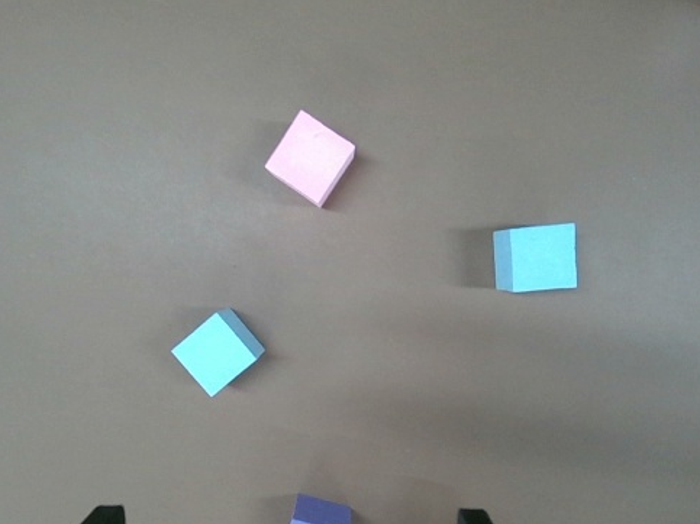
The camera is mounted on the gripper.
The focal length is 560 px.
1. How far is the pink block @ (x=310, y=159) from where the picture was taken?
20.5 in or so.
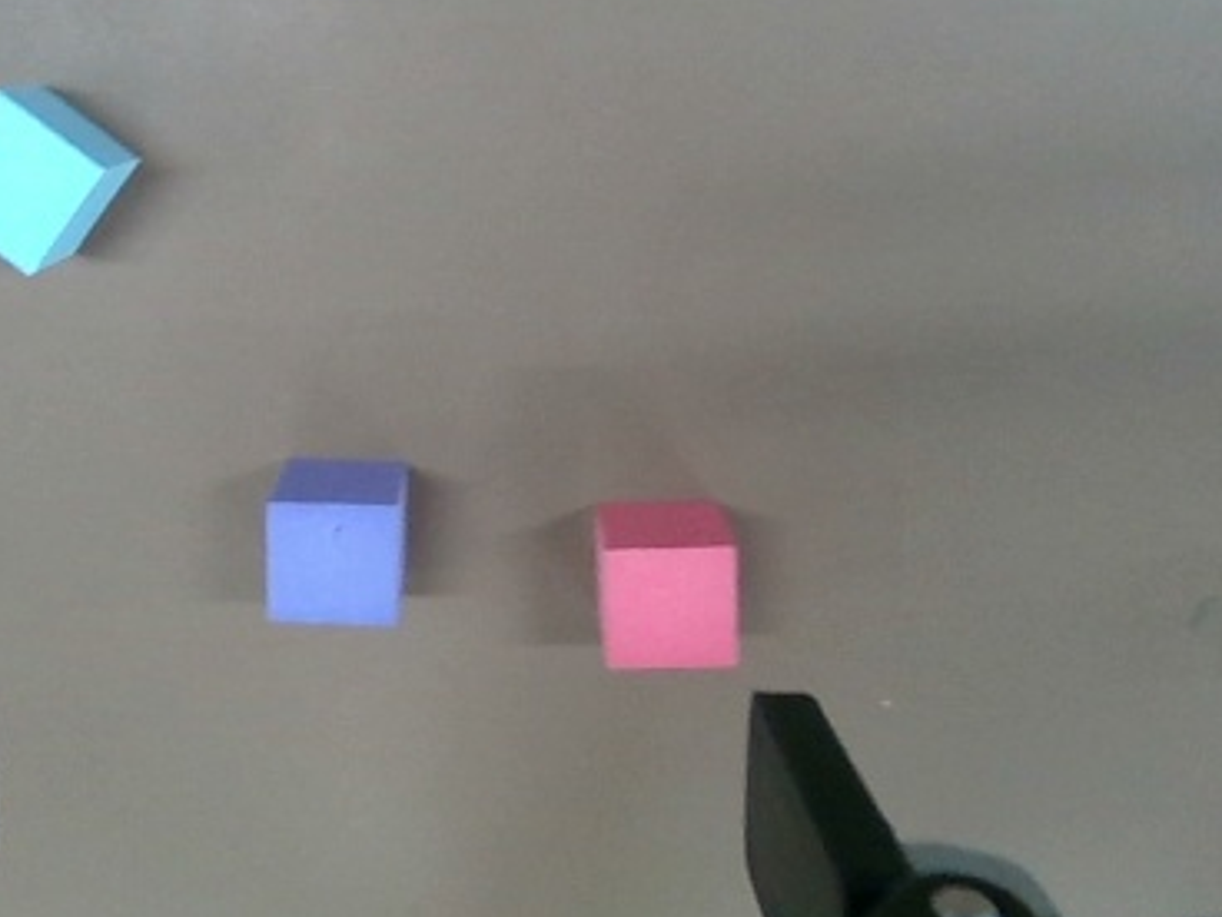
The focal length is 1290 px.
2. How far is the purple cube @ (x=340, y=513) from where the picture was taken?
23.2 in or so.
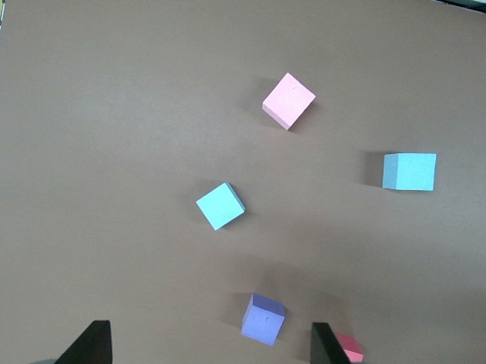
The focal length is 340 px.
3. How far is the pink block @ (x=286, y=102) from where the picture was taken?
21.7 in or so.
